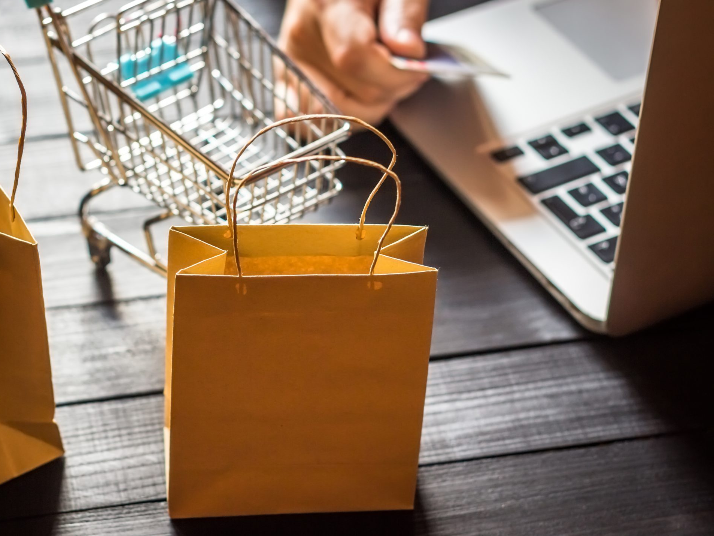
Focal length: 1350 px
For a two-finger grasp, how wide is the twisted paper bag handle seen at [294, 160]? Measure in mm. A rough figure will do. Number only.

56

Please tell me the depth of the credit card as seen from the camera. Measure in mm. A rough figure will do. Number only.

591

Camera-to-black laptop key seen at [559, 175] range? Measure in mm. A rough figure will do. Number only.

589

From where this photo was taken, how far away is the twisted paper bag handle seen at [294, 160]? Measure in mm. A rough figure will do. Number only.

443

